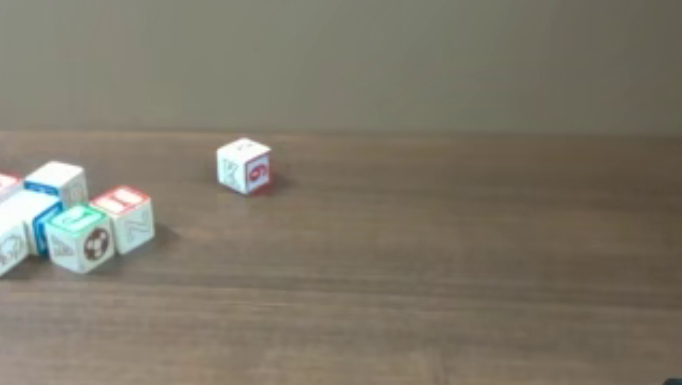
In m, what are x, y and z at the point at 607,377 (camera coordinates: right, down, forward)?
(0.137, 0.095, 0.369)

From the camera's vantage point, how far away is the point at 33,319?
1.288ft

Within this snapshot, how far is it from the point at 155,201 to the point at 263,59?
170mm

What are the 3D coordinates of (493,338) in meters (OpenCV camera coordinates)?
(0.083, 0.080, 0.391)

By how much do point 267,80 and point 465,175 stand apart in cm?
19.4

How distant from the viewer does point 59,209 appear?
1.477ft

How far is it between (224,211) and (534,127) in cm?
30.7

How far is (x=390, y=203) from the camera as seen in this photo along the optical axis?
521 mm

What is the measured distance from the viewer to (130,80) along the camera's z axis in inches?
24.18

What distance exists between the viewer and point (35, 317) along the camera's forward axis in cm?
39.5

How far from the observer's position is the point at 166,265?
0.443 metres

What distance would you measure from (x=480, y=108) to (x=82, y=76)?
359 mm

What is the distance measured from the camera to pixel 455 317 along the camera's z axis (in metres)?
0.407

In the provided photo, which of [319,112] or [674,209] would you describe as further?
[319,112]

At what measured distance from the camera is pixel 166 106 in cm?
62.7

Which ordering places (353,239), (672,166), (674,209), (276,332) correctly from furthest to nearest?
(672,166) → (674,209) → (353,239) → (276,332)

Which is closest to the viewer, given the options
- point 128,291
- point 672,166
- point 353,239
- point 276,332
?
point 276,332

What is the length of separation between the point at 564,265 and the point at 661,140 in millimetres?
246

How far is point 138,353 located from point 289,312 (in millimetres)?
87

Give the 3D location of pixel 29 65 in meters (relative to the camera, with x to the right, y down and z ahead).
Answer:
(-0.278, -0.113, 0.605)

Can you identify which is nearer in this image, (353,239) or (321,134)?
(353,239)

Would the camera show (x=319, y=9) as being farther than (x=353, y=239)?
Yes

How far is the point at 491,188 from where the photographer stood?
1.792 ft
